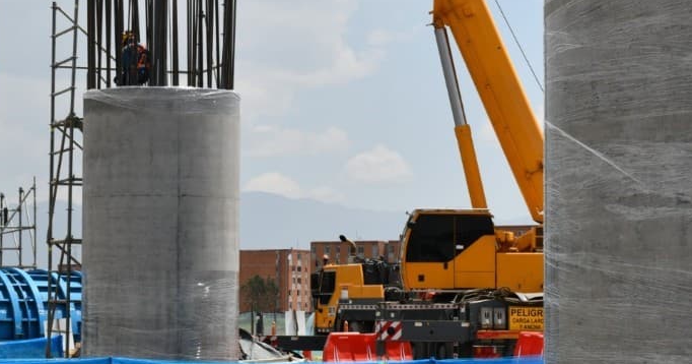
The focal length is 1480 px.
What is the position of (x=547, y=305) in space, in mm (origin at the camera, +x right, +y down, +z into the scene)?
(859, 525, 6345)

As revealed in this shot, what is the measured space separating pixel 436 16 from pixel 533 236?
382cm

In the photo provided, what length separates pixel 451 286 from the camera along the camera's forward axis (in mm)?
23207

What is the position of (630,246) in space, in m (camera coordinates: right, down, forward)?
(1.14, 0.26, 5.95)

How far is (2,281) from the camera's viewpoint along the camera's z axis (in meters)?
25.8

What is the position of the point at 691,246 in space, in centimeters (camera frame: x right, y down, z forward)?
(135, 25, 583)

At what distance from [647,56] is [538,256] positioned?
16995mm

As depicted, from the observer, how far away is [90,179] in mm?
15870

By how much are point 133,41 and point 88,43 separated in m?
0.62

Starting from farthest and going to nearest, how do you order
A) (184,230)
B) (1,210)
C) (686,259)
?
(1,210)
(184,230)
(686,259)

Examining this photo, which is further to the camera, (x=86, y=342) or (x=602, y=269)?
(x=86, y=342)

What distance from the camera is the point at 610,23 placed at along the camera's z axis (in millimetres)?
6005

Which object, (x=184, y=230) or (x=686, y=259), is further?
(x=184, y=230)

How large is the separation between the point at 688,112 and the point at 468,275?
57.0ft

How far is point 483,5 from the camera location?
23.5m

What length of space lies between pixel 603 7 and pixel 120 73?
11481 millimetres

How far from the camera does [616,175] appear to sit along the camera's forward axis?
235 inches

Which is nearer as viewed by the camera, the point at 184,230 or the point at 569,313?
the point at 569,313

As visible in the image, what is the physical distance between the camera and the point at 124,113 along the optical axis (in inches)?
618

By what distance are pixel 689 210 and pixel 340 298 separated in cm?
1918

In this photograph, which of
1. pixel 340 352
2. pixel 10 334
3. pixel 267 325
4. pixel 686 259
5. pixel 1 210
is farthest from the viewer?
pixel 267 325

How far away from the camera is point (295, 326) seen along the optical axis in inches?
1385

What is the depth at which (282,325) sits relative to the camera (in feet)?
152
